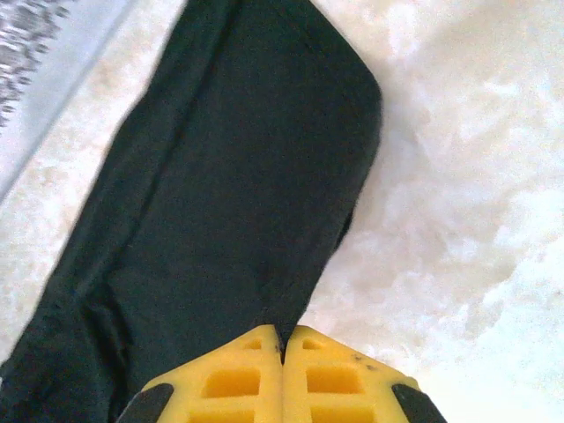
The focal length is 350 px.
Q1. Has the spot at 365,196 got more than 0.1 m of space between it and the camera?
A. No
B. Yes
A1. B

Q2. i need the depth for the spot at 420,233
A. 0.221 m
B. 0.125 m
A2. A

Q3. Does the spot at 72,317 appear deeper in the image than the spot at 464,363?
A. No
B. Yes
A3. B

